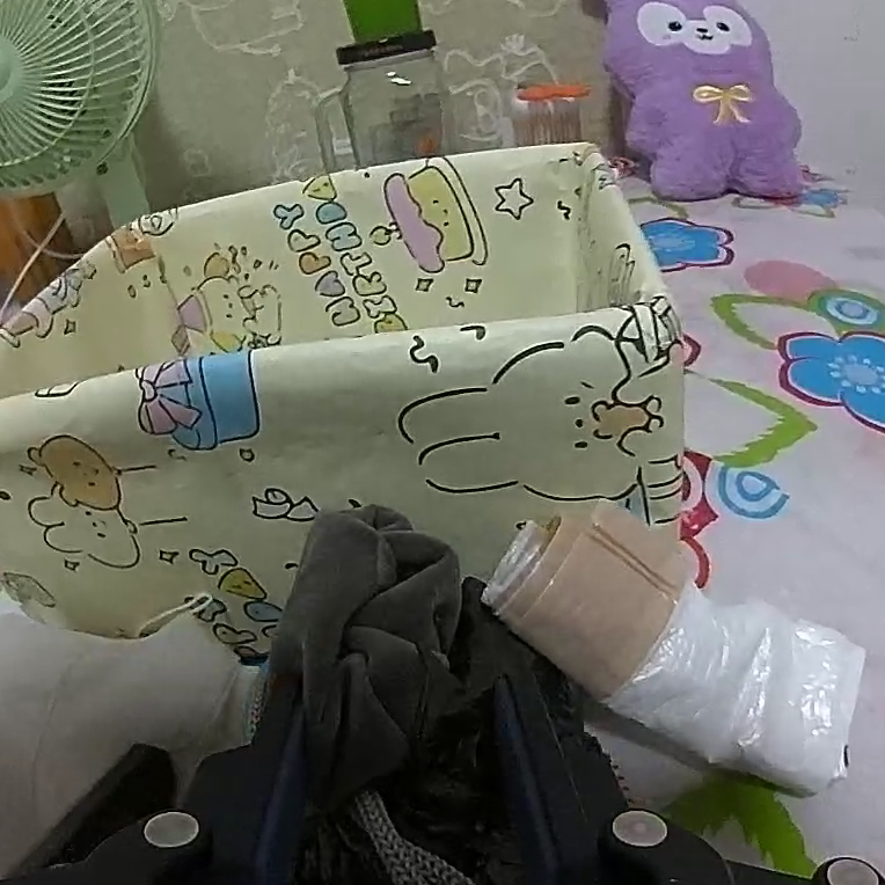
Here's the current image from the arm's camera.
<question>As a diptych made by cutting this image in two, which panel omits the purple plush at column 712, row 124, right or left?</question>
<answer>Left.</answer>
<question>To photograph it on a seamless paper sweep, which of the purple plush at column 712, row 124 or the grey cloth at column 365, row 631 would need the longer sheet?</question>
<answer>The purple plush.</answer>
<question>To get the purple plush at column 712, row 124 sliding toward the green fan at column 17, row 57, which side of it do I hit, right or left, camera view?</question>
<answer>Right.</answer>
